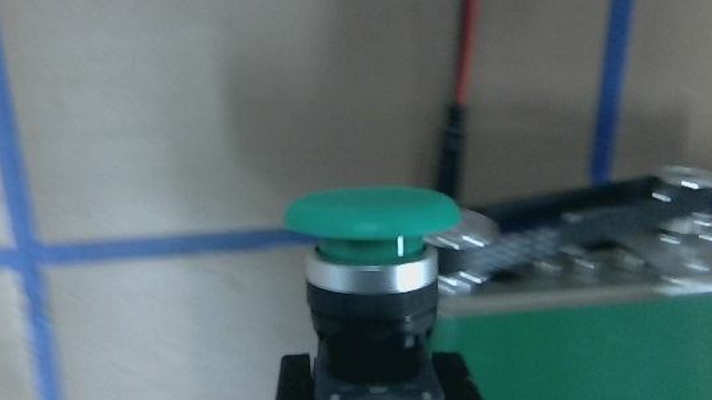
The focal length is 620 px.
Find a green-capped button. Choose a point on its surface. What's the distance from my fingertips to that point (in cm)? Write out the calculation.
Where the fingertips would meet: pixel (369, 390), depth ≈ 16.0 cm
Green-capped button: pixel (375, 226), depth ≈ 13.7 cm
Ahead = object depth - fingertip depth = 13.7 - 16.0 = -2.3 cm
Right of the fingertips ≈ 0.0 cm
Down from the fingertips ≈ -4.5 cm
Distance = sqrt(ahead^2 + right^2 + down^2) = sqrt((-2.3)^2 + 0.0^2 + (-4.5)^2) = 5.1 cm
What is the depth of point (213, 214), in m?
0.255
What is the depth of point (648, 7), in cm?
24.7
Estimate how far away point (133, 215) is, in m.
0.252
